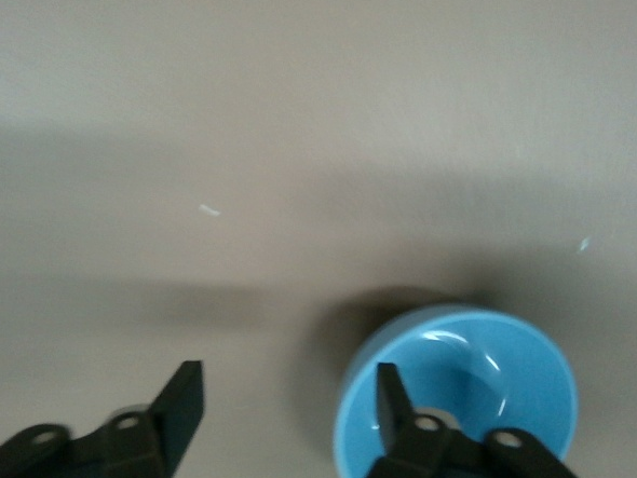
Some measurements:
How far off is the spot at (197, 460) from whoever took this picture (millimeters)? Approx. 260 mm
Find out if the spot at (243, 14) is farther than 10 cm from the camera Yes
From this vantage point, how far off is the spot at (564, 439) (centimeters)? Approx. 21.2 cm
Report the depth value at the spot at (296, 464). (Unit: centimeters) Approx. 26.8 cm
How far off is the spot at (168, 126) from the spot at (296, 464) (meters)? Approx. 0.220 m
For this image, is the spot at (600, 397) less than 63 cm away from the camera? Yes
